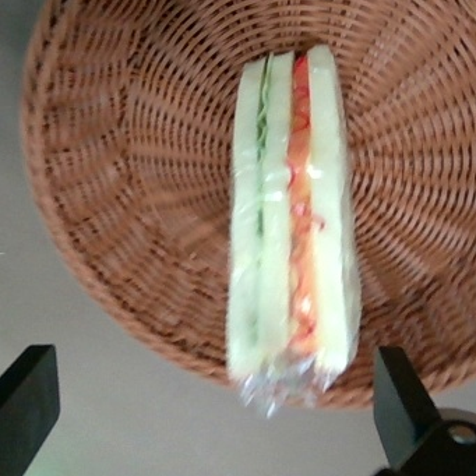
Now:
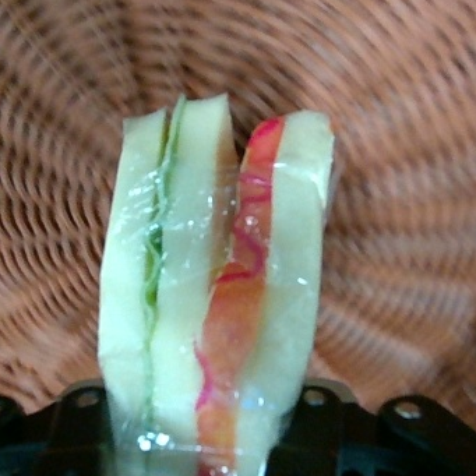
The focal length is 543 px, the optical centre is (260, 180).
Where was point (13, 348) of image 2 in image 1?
[203, 259]
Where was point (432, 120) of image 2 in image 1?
[445, 85]
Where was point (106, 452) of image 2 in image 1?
on the gripper
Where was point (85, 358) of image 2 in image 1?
hidden
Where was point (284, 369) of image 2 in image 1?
moved
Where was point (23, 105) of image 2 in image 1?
[207, 106]
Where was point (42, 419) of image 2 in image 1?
on the gripper
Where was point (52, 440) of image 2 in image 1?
on the gripper
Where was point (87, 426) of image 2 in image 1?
on the gripper
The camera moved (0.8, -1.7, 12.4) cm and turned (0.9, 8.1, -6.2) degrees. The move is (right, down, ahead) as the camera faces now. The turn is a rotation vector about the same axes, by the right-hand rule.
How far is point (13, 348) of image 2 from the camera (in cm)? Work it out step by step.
In image 1: (203, 259)
Lens distortion: small
Without the rotation = (203, 259) rotated by (-0.9, -8.1, 6.2) degrees = (115, 259)
Shift in x = 115 - 13 = 102 px
Pixels from centre = 115 - 260 = -145 px
Depth = (focal length · move right - pixels from centre · move ahead) / shift = (543 · 0.8 - (-145) · 12.4) / 102 = (434.4 - (-1798)) / 102 = 2232.4 / 102 = 21.9 cm
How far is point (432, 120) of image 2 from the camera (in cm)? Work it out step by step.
In image 1: (445, 85)
Lens distortion: small
Without the rotation = (445, 85) rotated by (-0.9, -8.1, 6.2) degrees = (371, 113)
Shift in x = 371 - 432 = -61 px
Pixels from centre = 371 - 260 = 111 px
Depth = (focal length · move right - pixels from centre · move ahead) / shift = (543 · 0.8 - 111 · 12.4) / (-61) = (434.4 - 1376.4) / (-61) = -942 / (-61) = 15.4 cm
